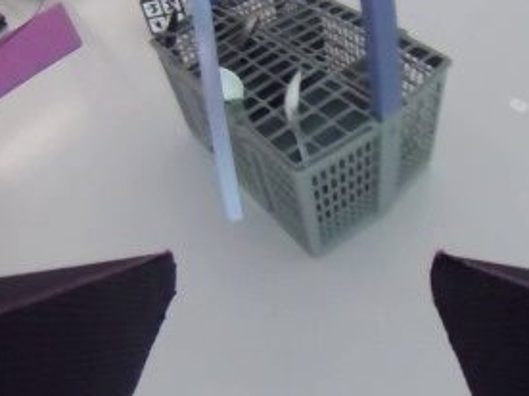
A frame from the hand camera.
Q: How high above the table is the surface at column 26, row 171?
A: Approximately 0.0 centimeters.
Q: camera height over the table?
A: Approximately 31.2 centimeters.
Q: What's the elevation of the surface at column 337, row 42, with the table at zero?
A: Approximately 11.4 centimeters.
